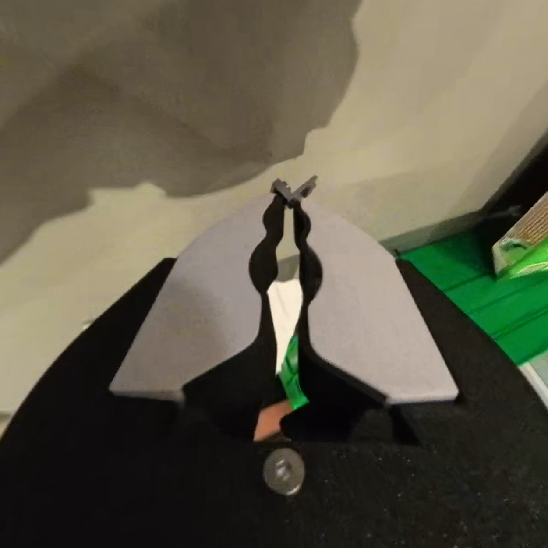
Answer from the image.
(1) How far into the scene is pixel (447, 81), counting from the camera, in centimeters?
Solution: 14.6
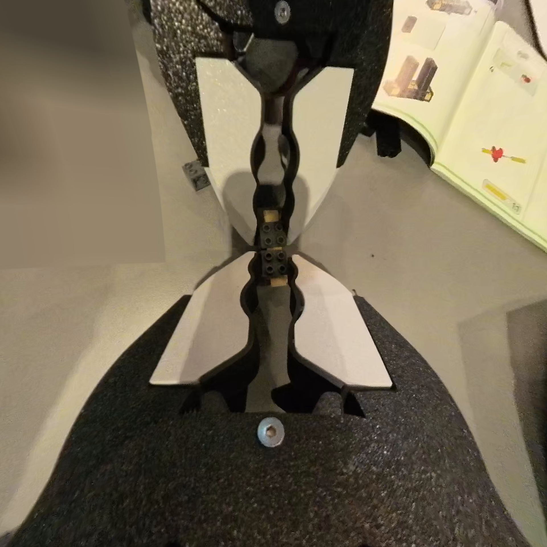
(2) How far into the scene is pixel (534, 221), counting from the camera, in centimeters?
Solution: 21.0
